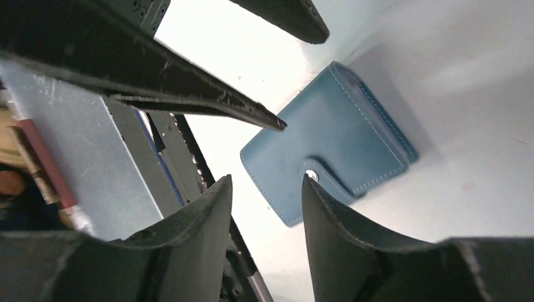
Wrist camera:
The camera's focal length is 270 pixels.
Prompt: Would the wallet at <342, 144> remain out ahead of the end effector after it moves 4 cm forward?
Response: no

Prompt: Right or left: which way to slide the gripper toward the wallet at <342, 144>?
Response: Measured against the claw, the wallet at <342, 144> lies right.

